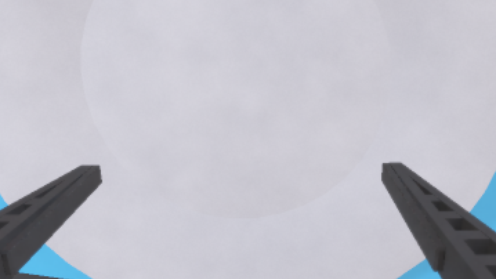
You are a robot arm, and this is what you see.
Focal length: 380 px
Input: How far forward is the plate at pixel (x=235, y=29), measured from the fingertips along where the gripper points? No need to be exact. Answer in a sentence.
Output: The forward distance from the fingertips along the gripper's axis to the plate at pixel (x=235, y=29) is 9 cm.
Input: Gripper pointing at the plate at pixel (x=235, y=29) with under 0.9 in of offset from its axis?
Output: no
